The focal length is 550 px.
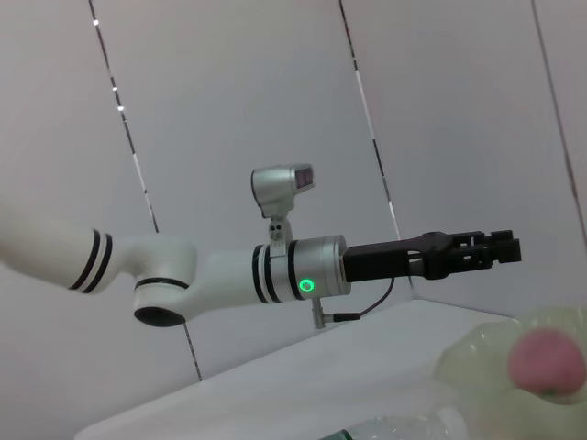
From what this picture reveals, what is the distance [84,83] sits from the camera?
2.733 ft

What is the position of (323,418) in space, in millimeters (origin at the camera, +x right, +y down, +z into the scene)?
(27, 221, 625)

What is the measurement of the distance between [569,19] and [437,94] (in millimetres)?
240

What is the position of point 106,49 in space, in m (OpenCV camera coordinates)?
(-0.290, -0.258, 0.843)

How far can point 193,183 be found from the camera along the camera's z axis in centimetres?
88.7

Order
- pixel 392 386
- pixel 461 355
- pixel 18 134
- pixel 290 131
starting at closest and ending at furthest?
1. pixel 461 355
2. pixel 392 386
3. pixel 18 134
4. pixel 290 131

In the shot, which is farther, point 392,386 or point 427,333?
point 427,333

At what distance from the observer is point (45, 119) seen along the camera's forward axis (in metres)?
0.82

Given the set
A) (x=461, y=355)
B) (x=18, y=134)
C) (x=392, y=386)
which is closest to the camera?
(x=461, y=355)

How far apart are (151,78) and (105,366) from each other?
17.61 inches

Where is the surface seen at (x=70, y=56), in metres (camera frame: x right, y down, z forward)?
(-0.338, -0.243, 0.826)

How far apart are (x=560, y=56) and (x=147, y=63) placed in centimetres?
58.2

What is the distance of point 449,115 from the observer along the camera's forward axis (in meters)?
0.78

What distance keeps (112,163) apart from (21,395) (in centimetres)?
36.3

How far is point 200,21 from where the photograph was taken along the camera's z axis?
0.89 meters

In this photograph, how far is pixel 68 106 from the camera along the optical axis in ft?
2.71

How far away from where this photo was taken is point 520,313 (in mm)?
760

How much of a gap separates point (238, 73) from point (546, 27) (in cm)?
47.8

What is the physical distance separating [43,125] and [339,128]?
1.530 ft

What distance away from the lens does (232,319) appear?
911 millimetres

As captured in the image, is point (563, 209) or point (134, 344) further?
point (134, 344)

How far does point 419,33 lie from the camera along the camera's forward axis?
0.79 meters

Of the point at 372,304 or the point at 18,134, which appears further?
the point at 372,304
